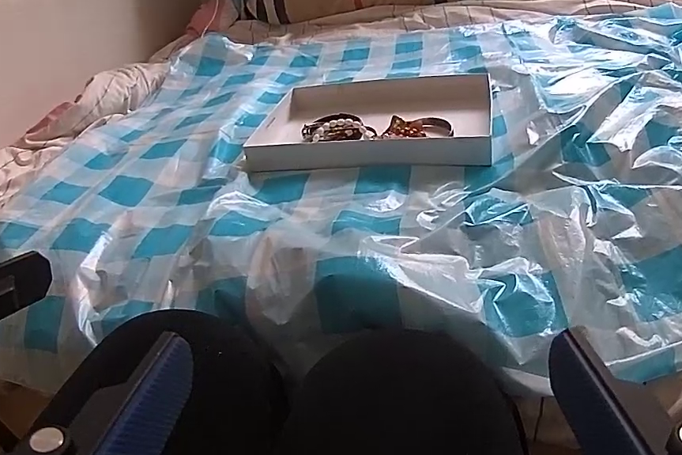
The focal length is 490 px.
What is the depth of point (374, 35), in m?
1.07
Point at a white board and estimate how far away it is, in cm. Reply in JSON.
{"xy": [32, 1], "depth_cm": 83.1}
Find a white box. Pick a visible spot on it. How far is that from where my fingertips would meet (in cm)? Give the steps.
Where the fingertips would meet: at (374, 343), depth ~ 12.9 cm
White box: at (457, 97), depth ~ 65.1 cm
Forward = object depth - fingertip depth = 65.1 - 12.9 = 52.2 cm
Right of the fingertips ~ 11.8 cm
Down from the fingertips ~ -18.9 cm
Total distance = sqrt(forward**2 + right**2 + down**2) = sqrt(52.2**2 + 11.8**2 + (-18.9)**2) = 56.8 cm
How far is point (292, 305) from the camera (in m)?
0.33
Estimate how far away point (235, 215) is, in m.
0.44
